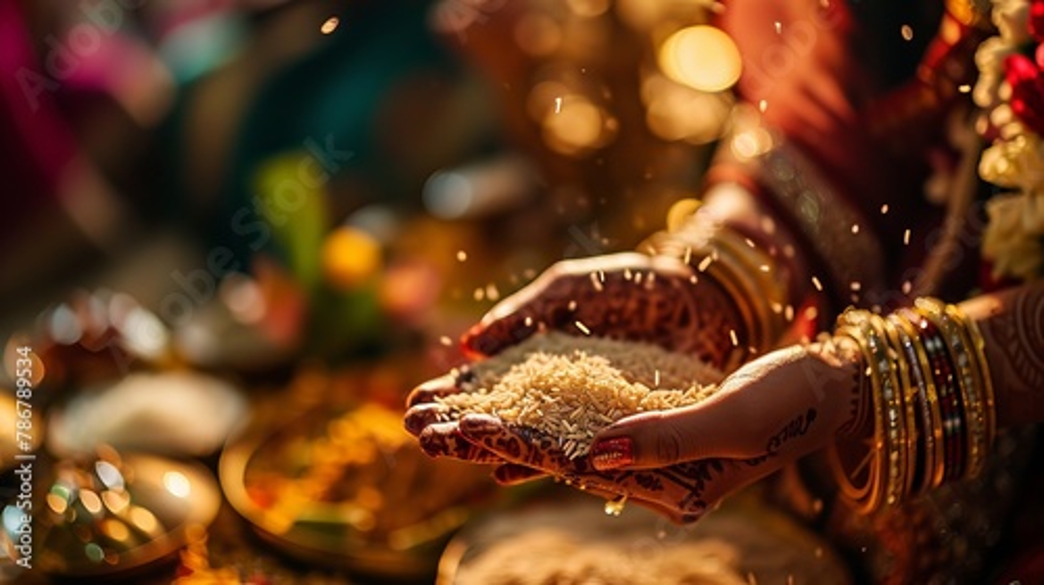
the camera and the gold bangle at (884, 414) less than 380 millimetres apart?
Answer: no
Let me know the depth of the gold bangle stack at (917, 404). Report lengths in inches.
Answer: 27.3 inches
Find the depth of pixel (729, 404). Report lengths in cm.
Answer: 68.0 centimetres
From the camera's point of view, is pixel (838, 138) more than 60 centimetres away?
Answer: yes
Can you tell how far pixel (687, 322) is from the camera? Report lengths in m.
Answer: 0.792 metres
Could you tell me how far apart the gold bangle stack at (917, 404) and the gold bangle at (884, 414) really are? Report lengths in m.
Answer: 0.012 metres
